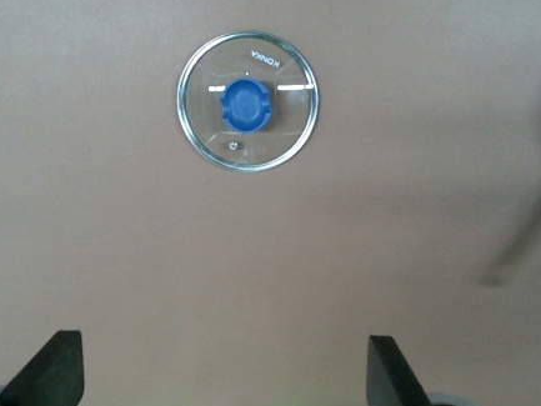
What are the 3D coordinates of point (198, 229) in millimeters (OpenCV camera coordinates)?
(-97, 34, 646)

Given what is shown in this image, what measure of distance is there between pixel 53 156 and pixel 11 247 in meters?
0.146

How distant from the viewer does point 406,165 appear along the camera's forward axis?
621mm

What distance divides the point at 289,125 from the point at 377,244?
7.80 inches

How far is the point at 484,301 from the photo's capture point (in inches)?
26.53

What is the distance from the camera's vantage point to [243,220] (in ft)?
2.108

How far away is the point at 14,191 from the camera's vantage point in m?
0.632

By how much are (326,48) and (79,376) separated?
0.509 metres

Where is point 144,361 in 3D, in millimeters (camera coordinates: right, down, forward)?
(-183, 229, 704)

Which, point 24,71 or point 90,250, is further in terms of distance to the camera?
point 90,250

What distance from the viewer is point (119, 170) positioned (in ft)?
2.047

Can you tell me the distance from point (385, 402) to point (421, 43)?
530 millimetres

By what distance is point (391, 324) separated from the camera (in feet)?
2.245

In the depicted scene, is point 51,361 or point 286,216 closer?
point 51,361

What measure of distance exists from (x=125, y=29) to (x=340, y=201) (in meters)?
0.345

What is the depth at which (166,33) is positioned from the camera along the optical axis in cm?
57.5

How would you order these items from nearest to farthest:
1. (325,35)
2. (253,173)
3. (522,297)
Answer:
(325,35) < (253,173) < (522,297)

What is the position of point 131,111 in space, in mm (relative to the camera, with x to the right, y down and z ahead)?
(-175, -115, 602)

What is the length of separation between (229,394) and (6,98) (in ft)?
1.673

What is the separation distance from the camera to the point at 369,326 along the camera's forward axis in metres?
0.686

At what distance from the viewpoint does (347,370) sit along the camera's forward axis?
70.5cm

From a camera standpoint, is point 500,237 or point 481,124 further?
point 500,237

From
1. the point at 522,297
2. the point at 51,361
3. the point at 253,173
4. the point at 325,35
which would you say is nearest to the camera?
the point at 51,361
